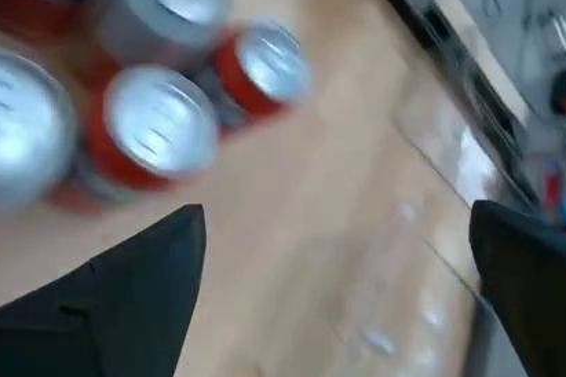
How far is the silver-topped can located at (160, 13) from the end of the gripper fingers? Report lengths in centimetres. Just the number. 17.7
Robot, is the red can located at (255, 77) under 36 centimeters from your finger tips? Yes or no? Yes
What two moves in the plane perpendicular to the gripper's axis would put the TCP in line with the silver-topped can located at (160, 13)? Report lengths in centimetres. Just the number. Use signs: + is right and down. [-8.3, -4.3]
